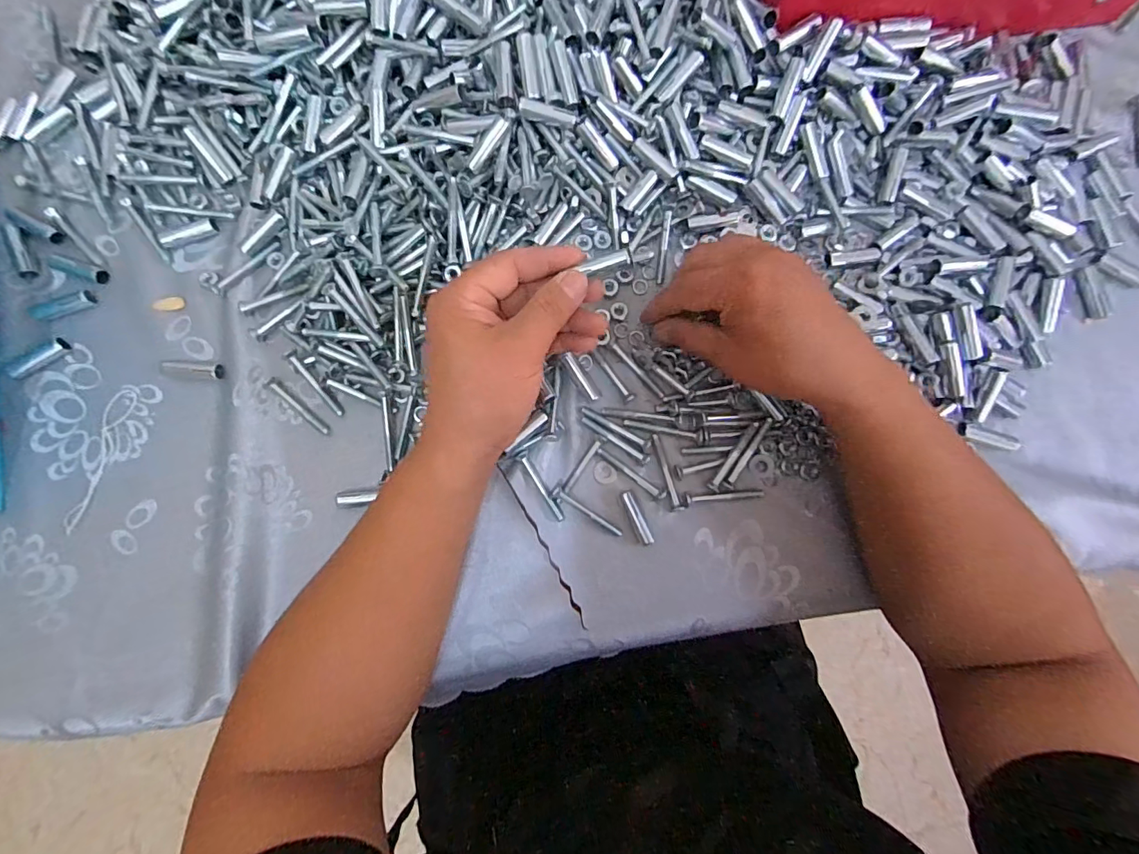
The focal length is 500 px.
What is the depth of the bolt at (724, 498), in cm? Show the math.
Edges: (684, 500), (764, 494)
Physical span ≈ 5.6 cm
Apparent span = √((764 - 684)² + (500 - 494)²) = 80 px
Distance = focal length · physical span / apparent span = 500 · 5.6 / 80 = 35.0 cm
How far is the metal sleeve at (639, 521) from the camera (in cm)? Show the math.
Edges: (625, 491), (648, 545)
Physical span ≈ 4.1 cm
Apparent span = √((648 - 625)² + (545 - 491)²) = 59 px
Distance = focal length · physical span / apparent span = 500 · 4.1 / 59 = 34.7 cm
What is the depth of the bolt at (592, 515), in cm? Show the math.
Edges: (554, 492), (622, 535)
Physical span ≈ 5.6 cm
Apparent span = √((622 - 554)² + (535 - 492)²) = 80 px
Distance = focal length · physical span / apparent span = 500 · 5.6 / 80 = 35.0 cm
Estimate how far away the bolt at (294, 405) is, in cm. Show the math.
Edges: (268, 380), (331, 433)
Physical span ≈ 5.8 cm
Apparent span = √((331 - 268)² + (433 - 380)²) = 82 px
Distance = focal length · physical span / apparent span = 500 · 5.8 / 82 = 35.4 cm
